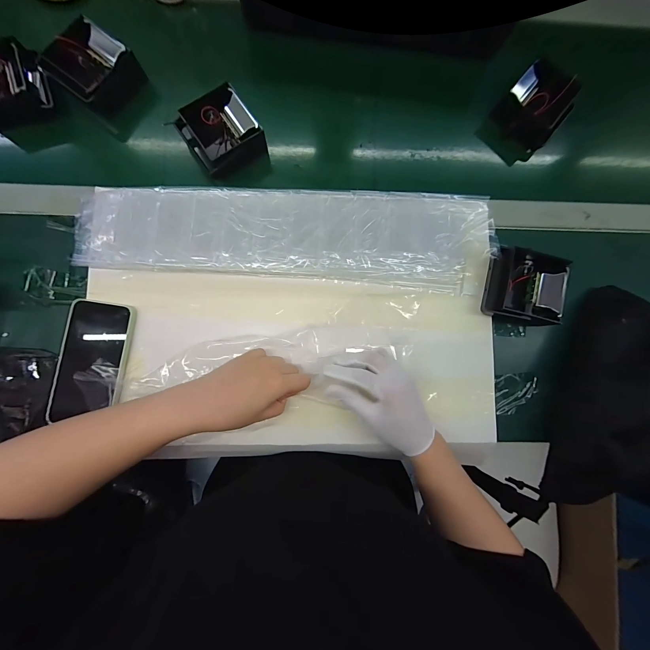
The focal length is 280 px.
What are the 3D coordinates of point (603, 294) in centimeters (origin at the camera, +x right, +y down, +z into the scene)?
(36.9, -4.1, 37.3)

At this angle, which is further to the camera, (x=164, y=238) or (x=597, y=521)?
(x=597, y=521)

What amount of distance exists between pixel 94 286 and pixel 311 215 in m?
0.299

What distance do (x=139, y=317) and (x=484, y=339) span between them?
47.1cm

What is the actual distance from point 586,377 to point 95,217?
0.658m

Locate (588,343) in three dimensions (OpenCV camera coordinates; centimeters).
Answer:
(34.8, 2.5, 37.1)

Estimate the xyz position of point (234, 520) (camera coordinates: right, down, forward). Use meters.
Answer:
(-0.125, 0.270, 0.388)

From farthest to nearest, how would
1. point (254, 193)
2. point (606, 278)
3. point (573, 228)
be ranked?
1. point (606, 278)
2. point (573, 228)
3. point (254, 193)

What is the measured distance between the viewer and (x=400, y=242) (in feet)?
1.201

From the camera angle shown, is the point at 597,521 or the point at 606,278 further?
the point at 597,521

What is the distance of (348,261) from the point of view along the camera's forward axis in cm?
36.2

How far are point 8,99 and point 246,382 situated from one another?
1.562 ft

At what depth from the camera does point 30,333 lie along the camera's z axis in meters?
0.361

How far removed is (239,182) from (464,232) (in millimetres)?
323

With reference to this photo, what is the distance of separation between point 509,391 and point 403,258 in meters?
0.233

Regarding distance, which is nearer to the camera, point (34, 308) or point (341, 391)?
point (341, 391)

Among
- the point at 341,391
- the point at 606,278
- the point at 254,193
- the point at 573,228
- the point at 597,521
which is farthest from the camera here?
the point at 597,521

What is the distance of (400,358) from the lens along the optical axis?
14.88 inches

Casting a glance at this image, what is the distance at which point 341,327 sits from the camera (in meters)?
0.389

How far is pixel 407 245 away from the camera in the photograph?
0.365m

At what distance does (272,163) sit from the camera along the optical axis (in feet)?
1.383

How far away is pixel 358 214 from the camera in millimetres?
363

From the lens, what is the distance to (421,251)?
366mm
